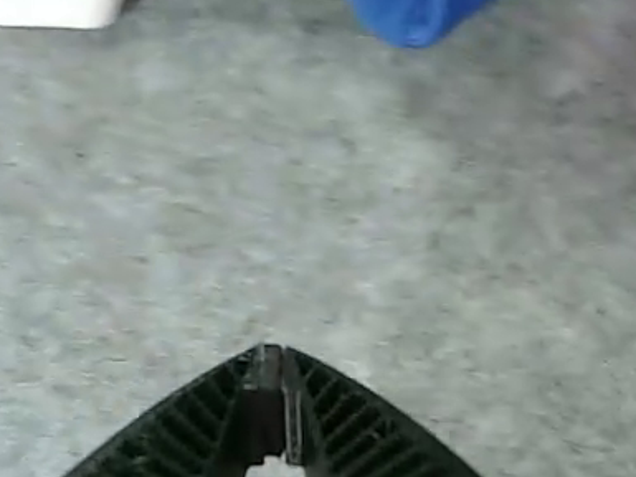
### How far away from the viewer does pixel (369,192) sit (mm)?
197

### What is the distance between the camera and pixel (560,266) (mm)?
198

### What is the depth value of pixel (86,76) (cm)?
19.6

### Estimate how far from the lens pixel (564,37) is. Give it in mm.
183

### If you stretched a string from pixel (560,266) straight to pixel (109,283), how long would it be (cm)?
12.3

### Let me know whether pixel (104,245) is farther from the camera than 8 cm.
yep

